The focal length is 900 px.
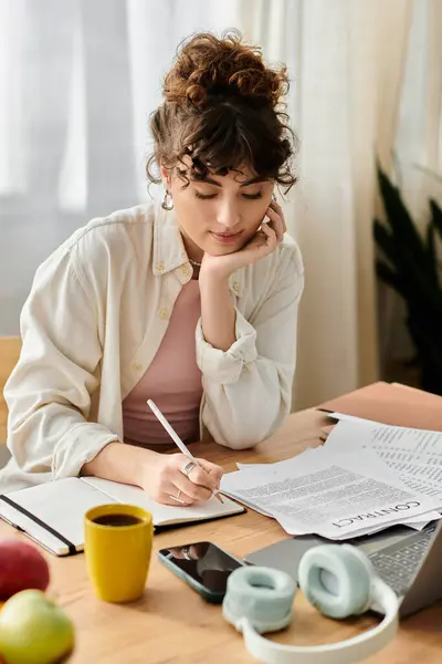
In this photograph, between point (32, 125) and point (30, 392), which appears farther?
point (32, 125)

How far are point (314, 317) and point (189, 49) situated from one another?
1284 millimetres

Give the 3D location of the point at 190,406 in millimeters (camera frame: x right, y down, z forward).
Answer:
(-53, 130, 1576)

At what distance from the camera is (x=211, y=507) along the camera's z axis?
1170mm

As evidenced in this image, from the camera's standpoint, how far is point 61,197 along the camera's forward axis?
2.03 metres

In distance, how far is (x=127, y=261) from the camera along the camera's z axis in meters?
1.47

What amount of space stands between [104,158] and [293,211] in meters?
0.59

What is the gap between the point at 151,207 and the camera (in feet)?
5.04

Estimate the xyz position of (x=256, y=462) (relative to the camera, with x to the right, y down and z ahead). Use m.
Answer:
(0.06, 0.20, 1.39)

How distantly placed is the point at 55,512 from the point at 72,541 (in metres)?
0.09

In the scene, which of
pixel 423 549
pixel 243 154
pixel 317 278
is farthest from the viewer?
pixel 317 278

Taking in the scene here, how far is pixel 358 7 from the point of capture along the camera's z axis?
253 centimetres

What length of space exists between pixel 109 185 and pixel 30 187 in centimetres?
20

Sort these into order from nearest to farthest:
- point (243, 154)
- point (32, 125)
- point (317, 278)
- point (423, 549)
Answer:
1. point (423, 549)
2. point (243, 154)
3. point (32, 125)
4. point (317, 278)

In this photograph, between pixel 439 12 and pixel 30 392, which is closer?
pixel 30 392

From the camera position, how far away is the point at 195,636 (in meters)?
0.86

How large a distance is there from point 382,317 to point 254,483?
1.74 metres

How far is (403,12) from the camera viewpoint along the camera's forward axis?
2648 mm

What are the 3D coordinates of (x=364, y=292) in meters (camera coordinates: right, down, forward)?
(0.43, -0.12, 2.72)

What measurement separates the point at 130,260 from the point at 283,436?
39 cm

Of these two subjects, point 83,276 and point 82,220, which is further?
point 82,220

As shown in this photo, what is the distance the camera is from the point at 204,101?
134 centimetres

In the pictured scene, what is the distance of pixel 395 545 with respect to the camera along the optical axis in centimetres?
107
